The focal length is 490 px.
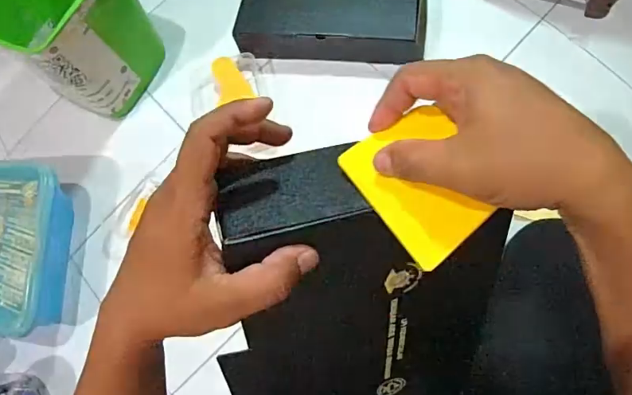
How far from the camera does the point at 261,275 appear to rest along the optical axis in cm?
27.3

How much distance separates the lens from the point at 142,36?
77.4 cm

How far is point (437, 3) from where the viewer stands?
2.649 ft

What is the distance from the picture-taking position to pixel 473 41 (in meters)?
0.781

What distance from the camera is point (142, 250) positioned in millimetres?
280

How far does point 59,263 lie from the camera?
709 mm

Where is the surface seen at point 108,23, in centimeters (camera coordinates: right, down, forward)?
(-32.2, -26.6, 67.5)

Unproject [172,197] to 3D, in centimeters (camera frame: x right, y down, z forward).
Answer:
(-8.2, 0.0, 27.2)

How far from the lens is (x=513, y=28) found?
0.780m

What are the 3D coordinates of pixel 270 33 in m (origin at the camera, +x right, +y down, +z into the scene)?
(-0.077, -0.271, 0.780)

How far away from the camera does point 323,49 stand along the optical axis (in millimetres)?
766

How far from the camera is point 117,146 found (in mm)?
801
